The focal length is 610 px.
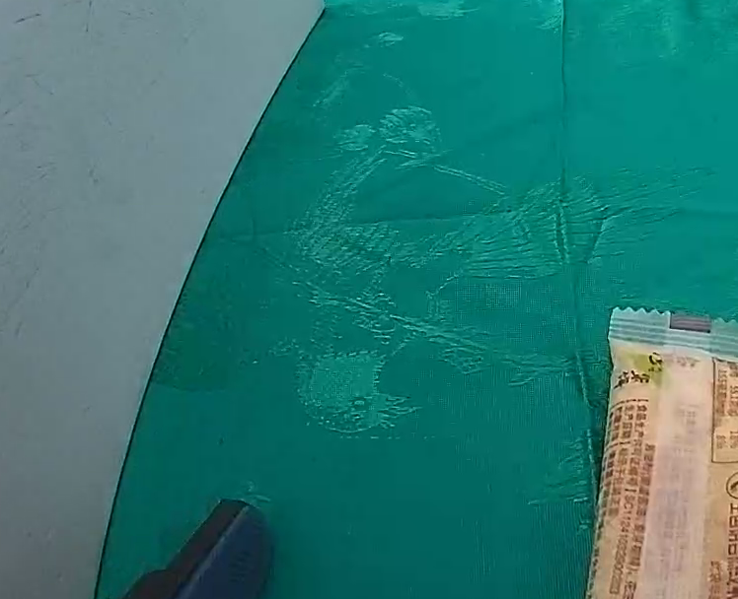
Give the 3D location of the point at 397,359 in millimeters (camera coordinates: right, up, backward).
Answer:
(6, -13, -138)

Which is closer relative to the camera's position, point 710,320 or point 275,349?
point 710,320

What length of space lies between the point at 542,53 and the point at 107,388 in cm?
18.5

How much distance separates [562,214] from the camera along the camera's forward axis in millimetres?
155

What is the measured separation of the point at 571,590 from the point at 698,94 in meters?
0.171

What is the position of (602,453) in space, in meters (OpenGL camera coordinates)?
(0.046, -0.031, -0.112)

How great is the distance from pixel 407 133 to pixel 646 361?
4.36 inches

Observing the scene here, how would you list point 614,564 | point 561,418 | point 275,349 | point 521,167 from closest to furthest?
point 614,564, point 561,418, point 275,349, point 521,167

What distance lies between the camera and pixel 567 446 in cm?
11.5

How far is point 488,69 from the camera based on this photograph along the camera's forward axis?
0.687 feet

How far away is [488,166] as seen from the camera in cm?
17.4

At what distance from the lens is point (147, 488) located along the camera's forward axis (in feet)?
0.429

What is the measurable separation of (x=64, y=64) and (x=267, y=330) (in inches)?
3.18

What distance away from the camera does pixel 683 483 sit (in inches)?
3.77

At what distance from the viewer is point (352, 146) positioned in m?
0.193

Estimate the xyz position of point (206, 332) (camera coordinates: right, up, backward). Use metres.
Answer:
(-0.043, -0.008, -0.156)

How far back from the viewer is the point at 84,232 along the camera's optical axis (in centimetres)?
12.4

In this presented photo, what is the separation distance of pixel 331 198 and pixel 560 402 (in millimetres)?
92

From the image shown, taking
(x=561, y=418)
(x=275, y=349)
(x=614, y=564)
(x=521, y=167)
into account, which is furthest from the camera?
(x=521, y=167)

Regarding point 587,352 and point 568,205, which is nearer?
point 587,352

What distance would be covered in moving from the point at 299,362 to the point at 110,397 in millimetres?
47

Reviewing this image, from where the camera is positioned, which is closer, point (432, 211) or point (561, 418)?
point (561, 418)

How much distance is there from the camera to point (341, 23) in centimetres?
25.8
